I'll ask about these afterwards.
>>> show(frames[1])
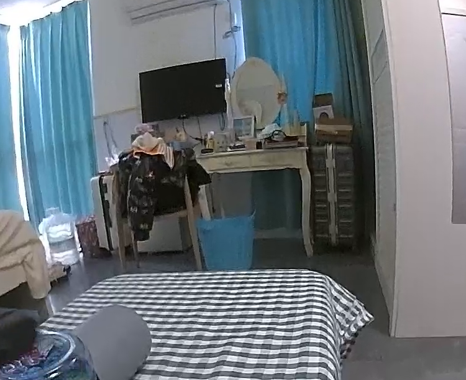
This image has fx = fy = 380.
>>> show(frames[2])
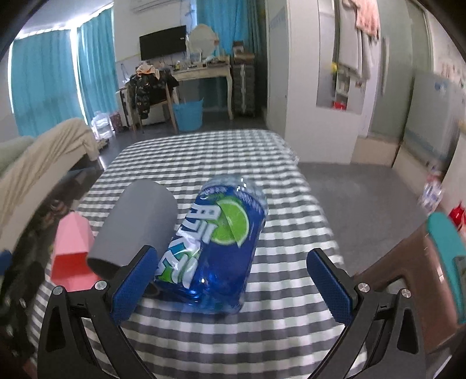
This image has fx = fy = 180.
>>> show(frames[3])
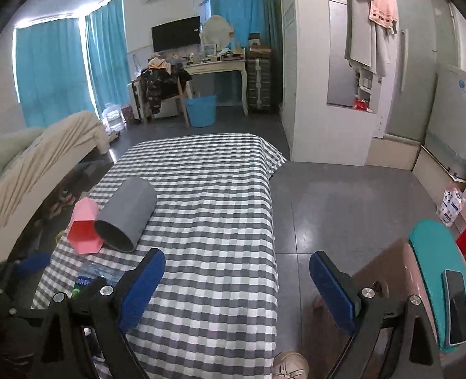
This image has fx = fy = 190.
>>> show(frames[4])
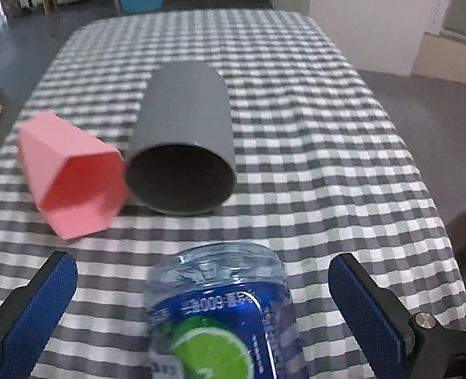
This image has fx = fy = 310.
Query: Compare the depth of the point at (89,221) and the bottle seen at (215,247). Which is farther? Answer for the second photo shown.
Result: the point at (89,221)
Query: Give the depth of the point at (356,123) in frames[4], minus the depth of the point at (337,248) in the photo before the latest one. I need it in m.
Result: -0.48 metres
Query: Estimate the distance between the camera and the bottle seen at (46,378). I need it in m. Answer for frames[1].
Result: ~0.16 metres
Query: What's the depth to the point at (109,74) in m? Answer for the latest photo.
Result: ~0.33 metres
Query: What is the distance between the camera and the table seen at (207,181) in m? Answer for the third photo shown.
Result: ~0.36 metres
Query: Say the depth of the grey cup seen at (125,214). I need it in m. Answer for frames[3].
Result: ~0.22 metres
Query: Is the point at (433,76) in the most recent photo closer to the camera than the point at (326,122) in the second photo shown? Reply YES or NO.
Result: NO
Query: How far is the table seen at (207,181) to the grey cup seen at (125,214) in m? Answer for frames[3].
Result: ~0.17 metres
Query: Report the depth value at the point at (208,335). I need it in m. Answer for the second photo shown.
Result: ~0.11 metres
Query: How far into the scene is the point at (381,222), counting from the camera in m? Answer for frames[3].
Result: ~0.83 metres
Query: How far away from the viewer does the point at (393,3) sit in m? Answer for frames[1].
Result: ~1.13 metres
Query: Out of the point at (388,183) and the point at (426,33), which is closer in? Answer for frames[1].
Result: the point at (426,33)
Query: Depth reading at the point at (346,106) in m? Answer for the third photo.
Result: ~1.02 metres
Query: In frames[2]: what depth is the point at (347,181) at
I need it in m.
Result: ~1.08 metres
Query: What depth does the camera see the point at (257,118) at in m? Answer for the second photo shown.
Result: ~2.11 metres
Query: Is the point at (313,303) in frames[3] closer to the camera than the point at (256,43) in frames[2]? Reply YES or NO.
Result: YES
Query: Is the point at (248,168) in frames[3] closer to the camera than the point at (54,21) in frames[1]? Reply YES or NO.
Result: YES
